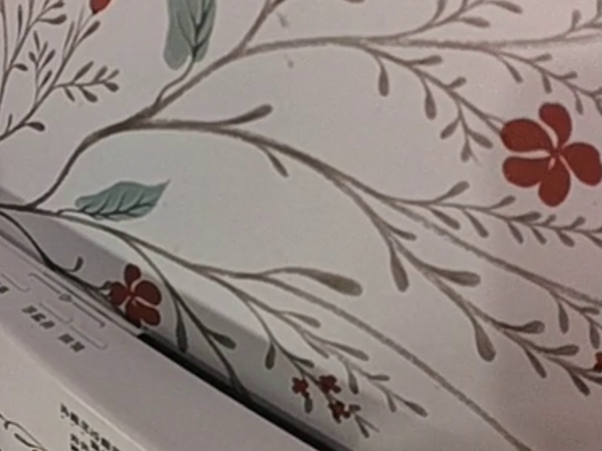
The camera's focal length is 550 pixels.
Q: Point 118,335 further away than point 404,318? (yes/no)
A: yes
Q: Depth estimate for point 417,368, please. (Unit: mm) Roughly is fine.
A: 88
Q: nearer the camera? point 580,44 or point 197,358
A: point 580,44
